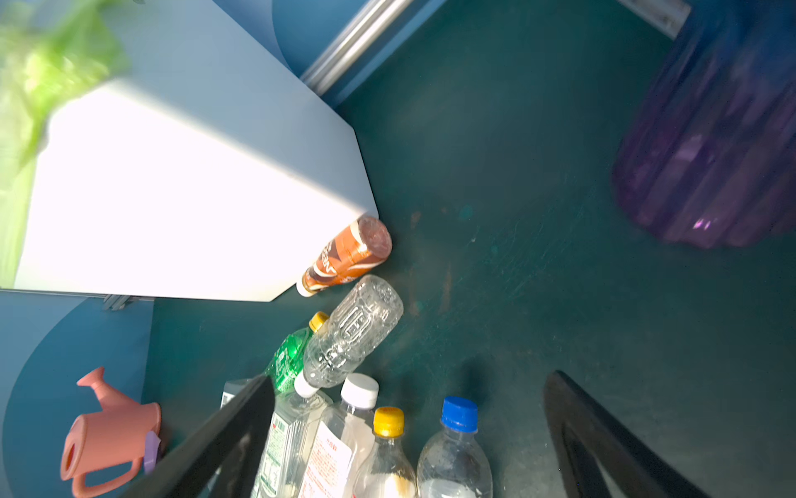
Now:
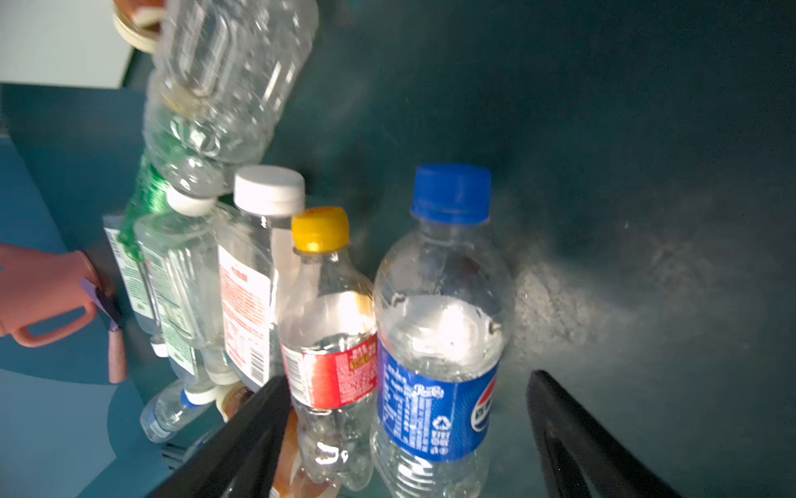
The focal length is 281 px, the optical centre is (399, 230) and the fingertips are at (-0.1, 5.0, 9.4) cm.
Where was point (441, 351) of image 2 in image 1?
out of view
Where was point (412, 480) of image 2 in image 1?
out of view
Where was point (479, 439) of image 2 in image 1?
out of view
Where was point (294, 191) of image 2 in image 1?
[375, 393]
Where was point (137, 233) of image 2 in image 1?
[276, 405]
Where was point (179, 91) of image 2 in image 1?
[338, 338]
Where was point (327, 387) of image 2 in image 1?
out of view
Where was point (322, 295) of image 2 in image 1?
[375, 472]
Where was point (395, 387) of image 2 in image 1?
out of view
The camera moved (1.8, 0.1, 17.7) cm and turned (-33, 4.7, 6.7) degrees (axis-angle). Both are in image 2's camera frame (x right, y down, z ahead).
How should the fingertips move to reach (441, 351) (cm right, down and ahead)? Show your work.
Match in image 1: out of view, so can't triangulate
Depth ≈ 10.5 cm
Right of the camera ≈ 1.6 cm
Down from the camera ≈ 4.3 cm
From the fingertips = (right, down, depth) - fingertips = (1.6, 4.3, 10.5) - (-0.1, 5.0, 9.4) = (1.7, -0.7, 1.1) cm
Between the fingers? maybe
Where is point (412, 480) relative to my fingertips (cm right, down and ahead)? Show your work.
Match in image 1: out of view, so can't triangulate
Depth ≈ 12.7 cm
Right of the camera ≈ 0.6 cm
Down from the camera ≈ 10.6 cm
From the fingertips = (right, down, depth) - fingertips = (0.6, 10.6, 12.7) - (-0.1, 5.0, 9.4) = (0.7, 5.6, 3.3) cm
Between the fingers? no
